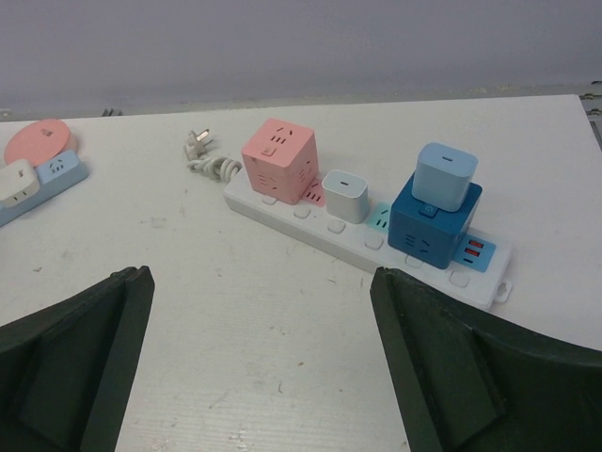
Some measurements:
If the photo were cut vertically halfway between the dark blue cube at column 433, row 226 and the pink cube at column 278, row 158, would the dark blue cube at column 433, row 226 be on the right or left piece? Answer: Right.
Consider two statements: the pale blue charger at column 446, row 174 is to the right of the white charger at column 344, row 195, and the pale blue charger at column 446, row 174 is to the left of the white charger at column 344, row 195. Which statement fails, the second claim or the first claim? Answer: The second claim.
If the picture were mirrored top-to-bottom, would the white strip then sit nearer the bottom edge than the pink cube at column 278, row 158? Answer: No.
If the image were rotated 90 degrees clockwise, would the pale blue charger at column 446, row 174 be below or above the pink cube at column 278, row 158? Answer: Below.
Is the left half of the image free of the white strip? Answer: Yes.
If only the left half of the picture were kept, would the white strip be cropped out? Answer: Yes.
